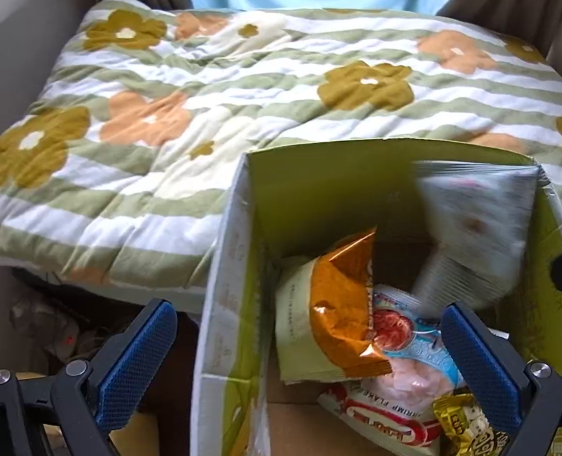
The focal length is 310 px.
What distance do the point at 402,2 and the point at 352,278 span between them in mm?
1492

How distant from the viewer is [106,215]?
57.7cm

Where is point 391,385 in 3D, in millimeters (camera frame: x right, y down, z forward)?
(73, 110, 188)

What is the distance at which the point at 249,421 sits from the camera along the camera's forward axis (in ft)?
0.658

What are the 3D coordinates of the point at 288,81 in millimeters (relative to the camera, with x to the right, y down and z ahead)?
(13, -385, 764)

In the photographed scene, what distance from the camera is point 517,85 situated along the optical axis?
71.2 centimetres

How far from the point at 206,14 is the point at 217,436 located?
131.1 cm

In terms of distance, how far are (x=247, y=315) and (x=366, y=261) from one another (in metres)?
0.098

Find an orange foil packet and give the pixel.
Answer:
(341, 299)

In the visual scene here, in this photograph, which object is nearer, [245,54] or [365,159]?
[365,159]

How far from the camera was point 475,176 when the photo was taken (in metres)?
0.189

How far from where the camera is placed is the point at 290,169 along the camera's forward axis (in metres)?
0.233

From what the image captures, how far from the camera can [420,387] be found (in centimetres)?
17.9

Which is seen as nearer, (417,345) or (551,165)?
(417,345)

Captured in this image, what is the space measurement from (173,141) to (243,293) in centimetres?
56.6

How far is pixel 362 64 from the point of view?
0.783 metres

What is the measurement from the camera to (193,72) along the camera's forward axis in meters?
0.829

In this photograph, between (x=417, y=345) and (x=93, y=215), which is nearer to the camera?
(x=417, y=345)
